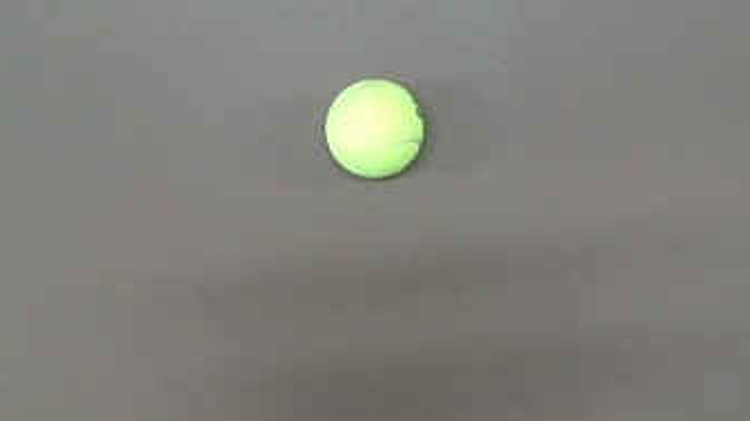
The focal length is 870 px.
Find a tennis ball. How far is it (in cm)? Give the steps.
Pixel: (375, 128)
Edge pixels: (323, 129), (423, 129)
Size in pixels = 423 - 323 = 100 px
True size: about 6.7 cm
Distance = focal length * true size / size in pixels = 870 * 6.7 / 100 = 58.3 cm
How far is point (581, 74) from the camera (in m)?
0.597
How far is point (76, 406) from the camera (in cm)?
67.0
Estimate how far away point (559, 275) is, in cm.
63.1
